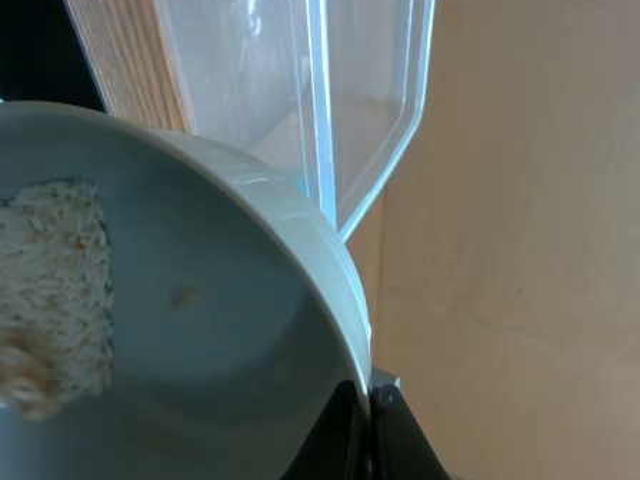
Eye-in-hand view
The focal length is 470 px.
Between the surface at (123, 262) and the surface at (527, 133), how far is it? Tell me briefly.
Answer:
Around 56.1 cm.
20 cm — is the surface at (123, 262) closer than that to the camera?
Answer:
Yes
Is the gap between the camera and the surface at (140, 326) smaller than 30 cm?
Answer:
Yes
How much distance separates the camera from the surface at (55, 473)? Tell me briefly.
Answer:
Roughly 13.1 cm from the viewpoint.
